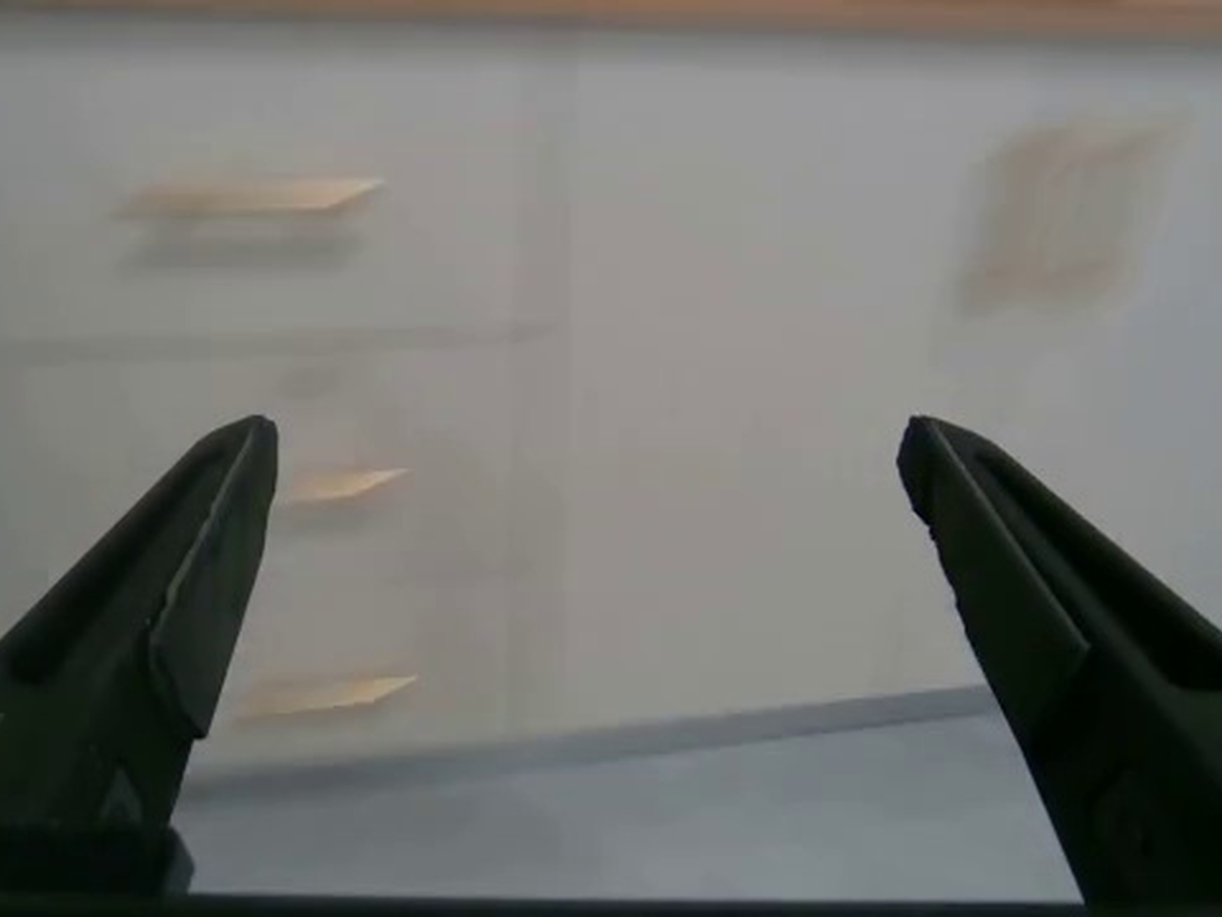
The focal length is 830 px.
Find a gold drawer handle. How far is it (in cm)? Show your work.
Location: (319, 194)
Endpoints: (123, 206), (367, 194)
Span in the image = √((367 - 123)² + (206 - 194)²) = 244 px
Real span ≈ 15.7 cm
Depth = focal length · real span / span in the image = 830 · 15.7 / 244 = 53.4 cm
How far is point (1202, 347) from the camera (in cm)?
73.1
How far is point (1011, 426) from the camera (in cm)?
74.8
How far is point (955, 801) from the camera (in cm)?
86.7
